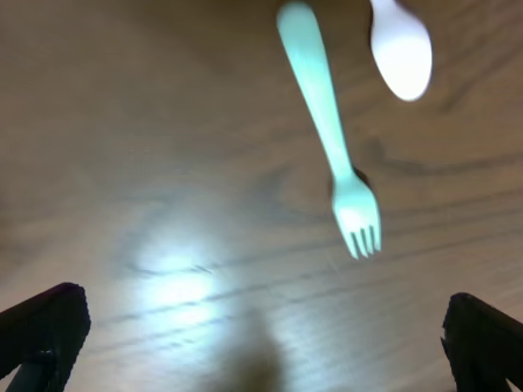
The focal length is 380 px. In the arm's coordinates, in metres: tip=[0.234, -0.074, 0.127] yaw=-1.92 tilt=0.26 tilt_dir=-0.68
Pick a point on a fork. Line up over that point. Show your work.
Fork: at (355, 205)
Where the gripper would land: (243, 193)
Offset right in the picture ~ 0.070 m
Offset up in the picture ~ -0.008 m
Picture right, in the arm's axes = (cos(yaw), sin(yaw)) = (cos(-1.92), sin(-1.92)) = (-0.342, -0.940)
Picture up, in the arm's axes = (-sin(yaw), cos(yaw)) = (0.940, -0.342)
Move = offset right * picture right + offset up * picture up = 0.070 * (-0.342, -0.940) + (-0.008) * (0.940, -0.342) = (-0.031, -0.063) m
Goal = tip + move = (0.234, -0.074) + (-0.031, -0.063) = (0.203, -0.137) m
Distance to move = sqrt((-0.031)**2 + (-0.063)**2) = 0.070 m
Lined up already (within 0.02 m)? 0.070 >= 0.02, so no
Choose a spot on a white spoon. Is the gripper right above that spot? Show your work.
White spoon: at (400, 39)
Where the gripper would land: (243, 193)
Offset right in the picture ~ 0.091 m
Offset up in the picture ~ 0.093 m
Picture right, in the arm's axes = (cos(yaw), sin(yaw)) = (cos(-1.92), sin(-1.92)) = (-0.342, -0.940)
Picture up, in the arm's axes = (-sin(yaw), cos(yaw)) = (0.940, -0.342)
Move = offset right * picture right + offset up * picture up = 0.091 * (-0.342, -0.940) + 0.093 * (0.940, -0.342) = (0.056, -0.117) m
Goal = tip + move = (0.234, -0.074) + (0.056, -0.117) = (0.290, -0.191) m
Distance to move = sqrt(0.056**2 + (-0.117)**2) = 0.130 m
Lined up (within 0.02 m)? 0.130 >= 0.02, so no
